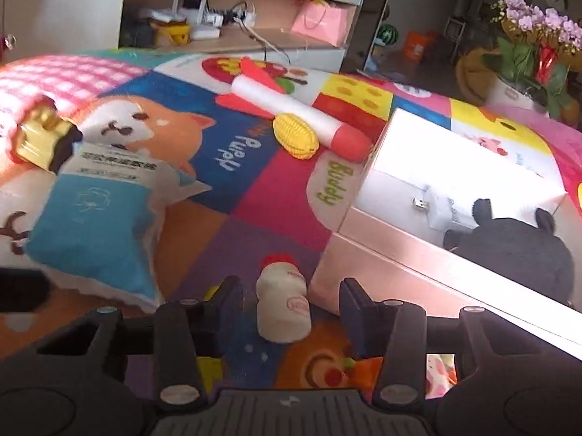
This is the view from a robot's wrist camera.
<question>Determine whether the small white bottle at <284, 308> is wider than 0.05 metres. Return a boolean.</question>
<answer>false</answer>
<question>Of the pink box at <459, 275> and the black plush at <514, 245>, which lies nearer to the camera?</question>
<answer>the pink box</answer>
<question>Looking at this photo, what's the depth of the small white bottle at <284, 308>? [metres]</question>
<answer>0.172 metres</answer>
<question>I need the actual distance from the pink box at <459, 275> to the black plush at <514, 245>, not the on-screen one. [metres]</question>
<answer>0.067 metres</answer>
